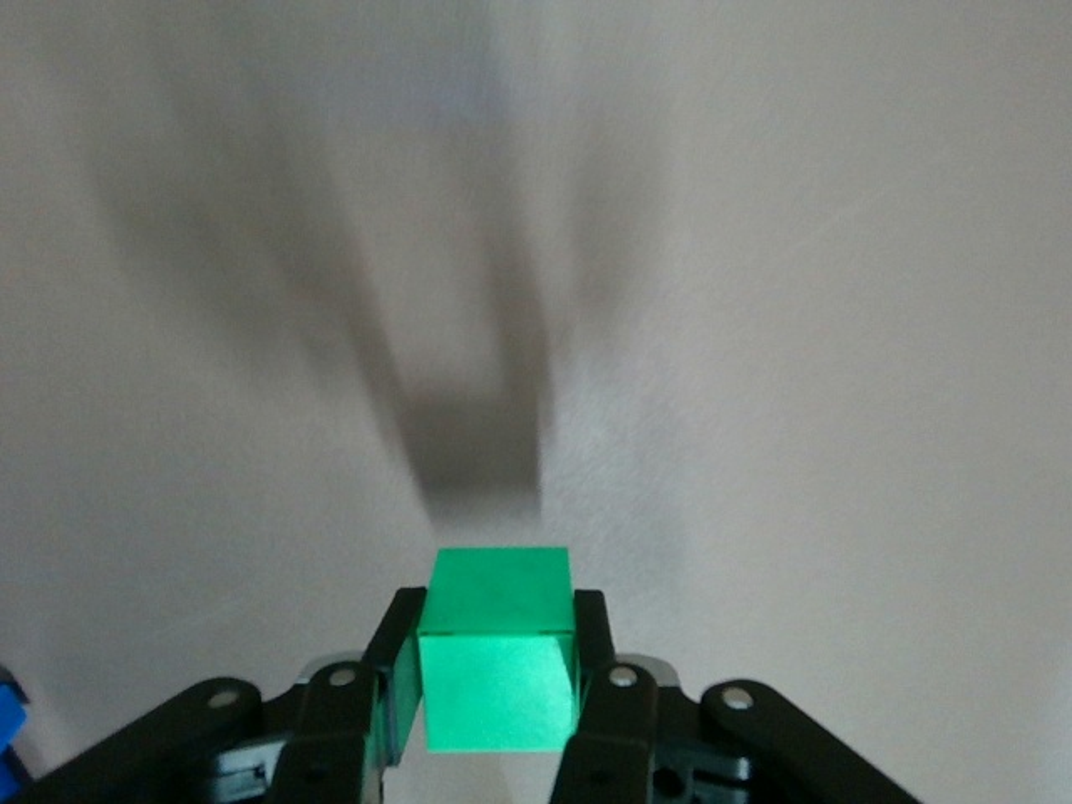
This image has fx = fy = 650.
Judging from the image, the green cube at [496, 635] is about 5 centimetres long.
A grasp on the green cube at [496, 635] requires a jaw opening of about 3 centimetres.
